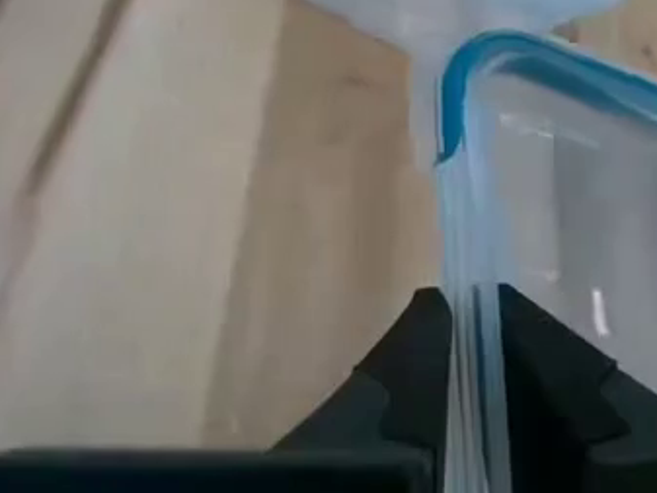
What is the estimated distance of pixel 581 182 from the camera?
0.19 meters

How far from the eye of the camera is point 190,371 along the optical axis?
0.553ft

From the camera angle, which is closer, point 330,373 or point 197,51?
point 330,373

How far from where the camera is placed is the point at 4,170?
0.591ft

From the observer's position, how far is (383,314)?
179mm

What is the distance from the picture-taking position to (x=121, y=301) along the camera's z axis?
172 millimetres

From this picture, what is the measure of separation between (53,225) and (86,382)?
43 millimetres

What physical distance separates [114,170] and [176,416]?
69mm

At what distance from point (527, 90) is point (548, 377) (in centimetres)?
12.9

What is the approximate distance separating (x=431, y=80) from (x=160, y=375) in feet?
0.40

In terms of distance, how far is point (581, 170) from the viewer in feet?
0.62

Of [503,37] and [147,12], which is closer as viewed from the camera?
[503,37]

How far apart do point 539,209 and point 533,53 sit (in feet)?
0.15

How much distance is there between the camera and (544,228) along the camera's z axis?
18.2cm

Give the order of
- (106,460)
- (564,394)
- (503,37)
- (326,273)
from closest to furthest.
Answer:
(106,460) < (564,394) < (503,37) < (326,273)

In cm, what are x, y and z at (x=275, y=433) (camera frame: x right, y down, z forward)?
(-1.3, 4.7, 16.6)

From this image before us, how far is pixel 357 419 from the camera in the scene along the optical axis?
62 mm

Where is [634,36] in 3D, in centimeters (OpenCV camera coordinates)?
(11.9, -8.2, 22.8)

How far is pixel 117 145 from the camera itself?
0.19 meters

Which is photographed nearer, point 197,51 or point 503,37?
point 503,37

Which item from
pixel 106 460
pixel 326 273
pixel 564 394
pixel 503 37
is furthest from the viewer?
pixel 326 273

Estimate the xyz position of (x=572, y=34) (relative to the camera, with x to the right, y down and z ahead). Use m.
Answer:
(0.092, -0.080, 0.224)

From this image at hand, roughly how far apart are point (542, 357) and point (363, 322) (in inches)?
4.19
